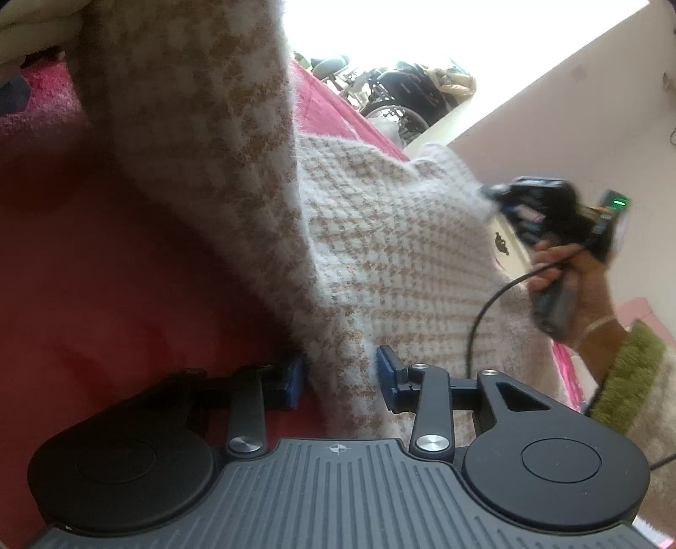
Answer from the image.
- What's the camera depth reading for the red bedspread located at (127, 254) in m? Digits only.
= 0.10
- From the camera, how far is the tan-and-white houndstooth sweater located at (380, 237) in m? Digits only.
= 0.18
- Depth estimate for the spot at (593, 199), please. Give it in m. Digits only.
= 1.36
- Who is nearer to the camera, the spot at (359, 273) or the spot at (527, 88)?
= spot at (359, 273)
